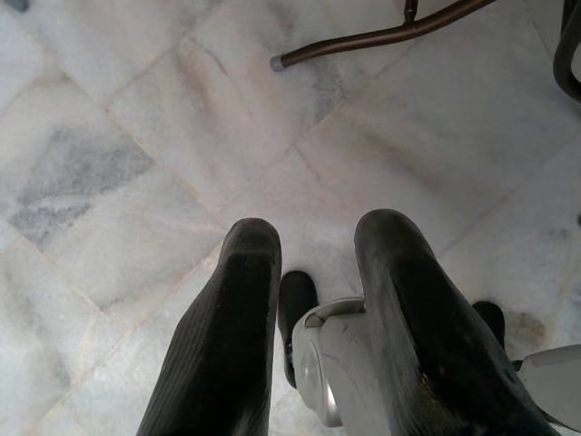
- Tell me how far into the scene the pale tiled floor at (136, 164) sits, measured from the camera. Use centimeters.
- 65.0 centimeters
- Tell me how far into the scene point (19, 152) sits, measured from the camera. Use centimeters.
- 64.4 centimeters
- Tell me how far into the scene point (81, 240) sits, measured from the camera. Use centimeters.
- 63.9 centimeters
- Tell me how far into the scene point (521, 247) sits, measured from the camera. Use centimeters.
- 67.1 centimeters
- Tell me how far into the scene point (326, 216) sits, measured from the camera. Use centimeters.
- 66.1 centimeters
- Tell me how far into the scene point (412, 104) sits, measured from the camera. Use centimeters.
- 68.1 centimeters
